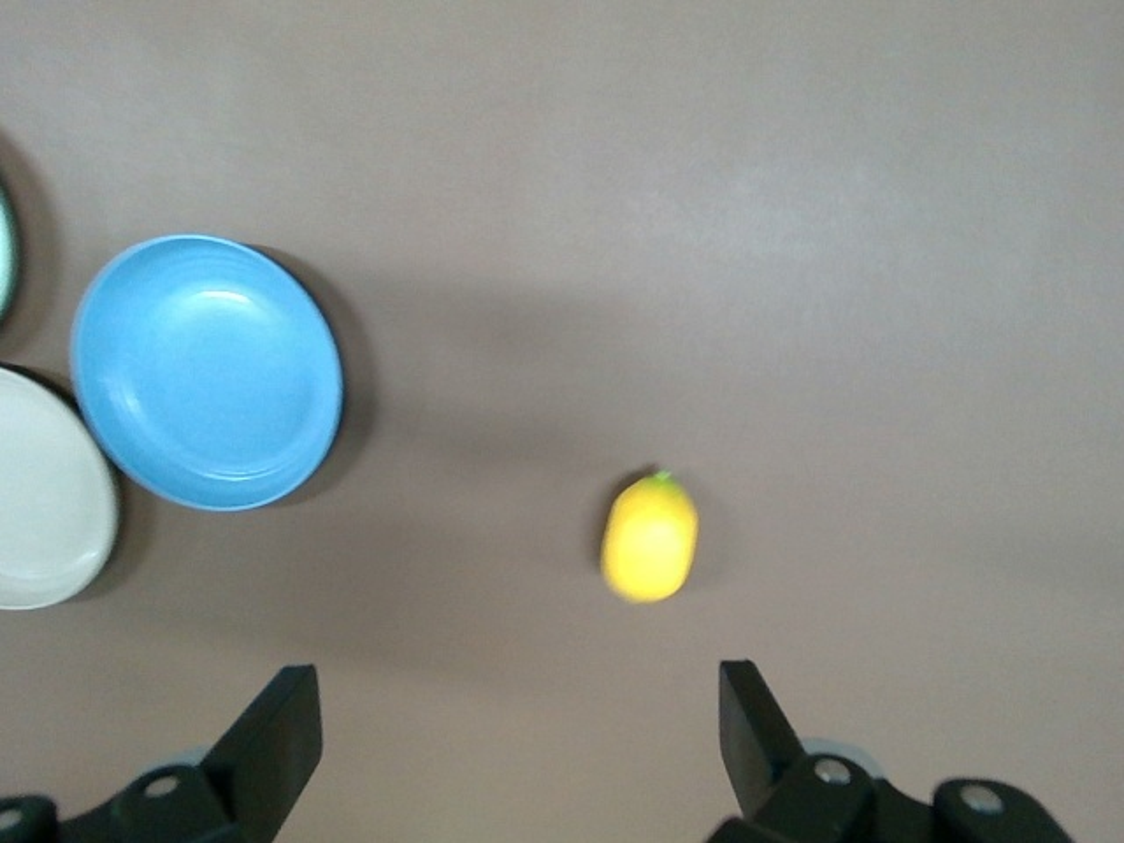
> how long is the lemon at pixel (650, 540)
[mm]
90 millimeters
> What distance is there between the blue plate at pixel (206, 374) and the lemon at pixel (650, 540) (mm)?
345 millimeters
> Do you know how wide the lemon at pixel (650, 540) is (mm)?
60 millimeters
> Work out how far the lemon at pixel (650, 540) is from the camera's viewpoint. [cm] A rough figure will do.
43 centimeters
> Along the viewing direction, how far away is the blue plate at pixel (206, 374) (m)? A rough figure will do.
0.50 meters
